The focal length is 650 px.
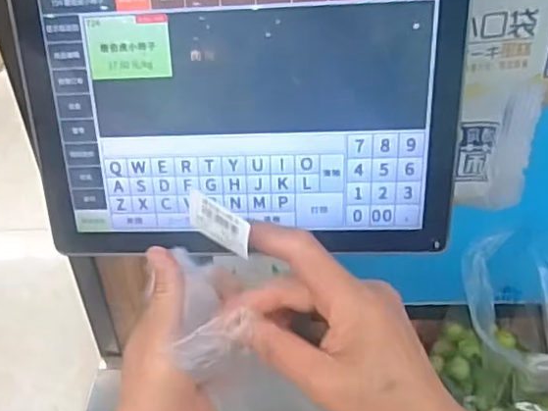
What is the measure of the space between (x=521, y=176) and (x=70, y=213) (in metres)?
0.452

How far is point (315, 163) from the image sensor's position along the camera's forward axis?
21.46 inches

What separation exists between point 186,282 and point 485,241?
449mm

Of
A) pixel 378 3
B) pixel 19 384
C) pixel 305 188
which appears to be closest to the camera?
pixel 378 3

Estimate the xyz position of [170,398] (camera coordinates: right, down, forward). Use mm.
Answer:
(-60, 108, 362)

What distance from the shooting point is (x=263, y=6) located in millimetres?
490

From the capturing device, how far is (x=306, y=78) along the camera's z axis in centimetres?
52.0

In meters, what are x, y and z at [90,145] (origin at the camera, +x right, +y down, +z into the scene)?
(-0.158, -0.051, 0.542)

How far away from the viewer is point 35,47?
50.3 cm

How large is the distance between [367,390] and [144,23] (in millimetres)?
327

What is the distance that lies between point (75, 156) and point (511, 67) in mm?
399

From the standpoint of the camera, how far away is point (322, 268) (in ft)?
1.055

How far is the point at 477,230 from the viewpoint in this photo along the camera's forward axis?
0.728m

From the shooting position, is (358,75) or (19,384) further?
(19,384)

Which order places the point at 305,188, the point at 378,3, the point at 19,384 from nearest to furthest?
the point at 378,3 < the point at 305,188 < the point at 19,384

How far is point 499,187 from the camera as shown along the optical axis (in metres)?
0.698

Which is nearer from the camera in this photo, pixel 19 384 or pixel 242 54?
pixel 242 54

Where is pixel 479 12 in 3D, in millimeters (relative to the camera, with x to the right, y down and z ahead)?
(175, -167, 575)

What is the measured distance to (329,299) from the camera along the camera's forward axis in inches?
12.66

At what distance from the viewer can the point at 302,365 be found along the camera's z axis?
33.1 cm

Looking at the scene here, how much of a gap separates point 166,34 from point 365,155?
0.188 meters

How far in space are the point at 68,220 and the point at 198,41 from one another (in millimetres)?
200
